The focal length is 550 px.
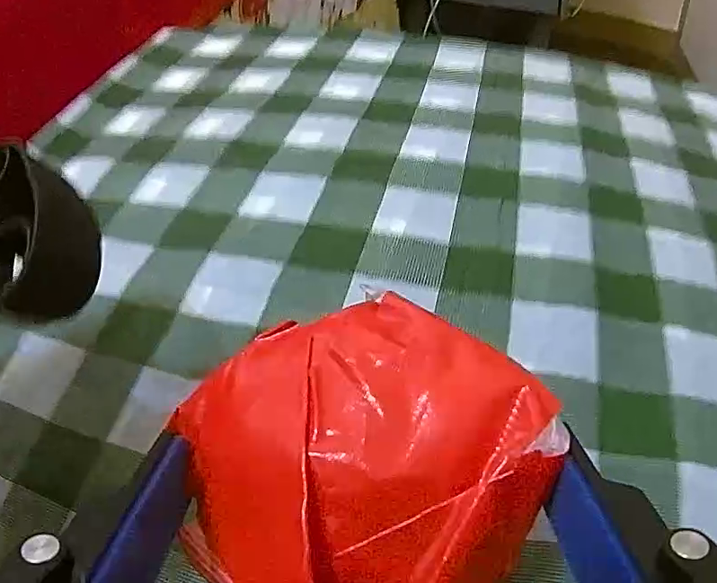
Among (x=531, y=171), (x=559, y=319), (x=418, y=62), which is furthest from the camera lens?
(x=418, y=62)

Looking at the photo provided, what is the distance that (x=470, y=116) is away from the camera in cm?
29.0

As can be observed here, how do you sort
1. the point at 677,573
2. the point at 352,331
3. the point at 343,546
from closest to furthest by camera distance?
1. the point at 677,573
2. the point at 343,546
3. the point at 352,331

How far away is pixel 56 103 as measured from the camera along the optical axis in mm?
306

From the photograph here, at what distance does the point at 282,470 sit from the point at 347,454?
13mm

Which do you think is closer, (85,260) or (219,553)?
(219,553)

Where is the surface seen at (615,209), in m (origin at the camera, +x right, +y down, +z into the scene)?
(0.117, -0.038, 0.231)

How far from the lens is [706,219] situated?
0.23 meters

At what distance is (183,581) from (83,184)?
21.1cm

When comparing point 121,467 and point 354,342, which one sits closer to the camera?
point 354,342

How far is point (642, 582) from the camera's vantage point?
0.07m

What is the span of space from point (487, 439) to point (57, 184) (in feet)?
0.42

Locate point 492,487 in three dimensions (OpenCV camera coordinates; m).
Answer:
(0.025, 0.036, 0.094)

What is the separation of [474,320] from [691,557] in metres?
0.13

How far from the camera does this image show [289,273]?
0.21m

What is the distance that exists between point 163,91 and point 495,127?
21.3cm

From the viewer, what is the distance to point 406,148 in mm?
268

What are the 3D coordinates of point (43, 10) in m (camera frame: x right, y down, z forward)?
(-0.209, -0.187, 0.287)

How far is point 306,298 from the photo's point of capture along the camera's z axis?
201 mm

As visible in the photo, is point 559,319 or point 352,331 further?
point 559,319

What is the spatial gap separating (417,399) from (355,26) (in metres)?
0.83

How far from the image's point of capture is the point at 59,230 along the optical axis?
4.95 inches

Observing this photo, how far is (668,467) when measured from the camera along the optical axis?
0.480 feet
